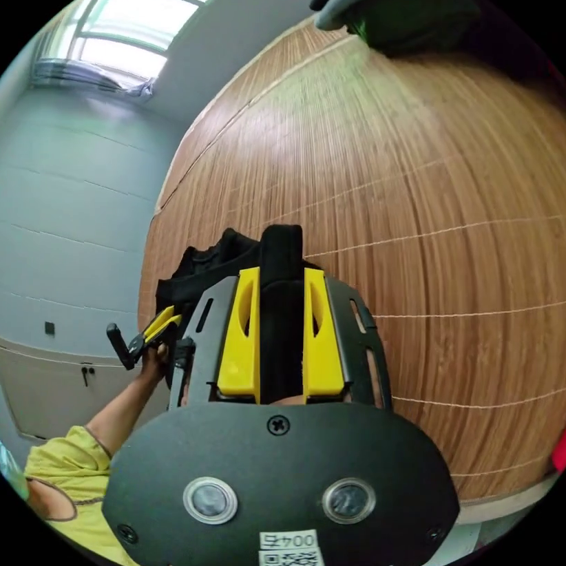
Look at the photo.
> Now determine: pixel <139, 202> or the spot located at <206, 261>, which is farther from the camera?
Pixel <139, 202>.
> Is pixel <231, 237> at less than 9 in from the camera?
No.
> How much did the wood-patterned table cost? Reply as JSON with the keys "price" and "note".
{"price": null, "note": "The price can't be told from the photo."}
> i need the depth for pixel <110, 227>
Round it.
49 in.
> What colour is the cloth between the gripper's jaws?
Black
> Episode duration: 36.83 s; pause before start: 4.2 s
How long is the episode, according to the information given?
The episode lasts 36.83 s.
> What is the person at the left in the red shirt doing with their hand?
The person's shirt is yellow-green, not red, and their hand is holding a device with a yellow part.
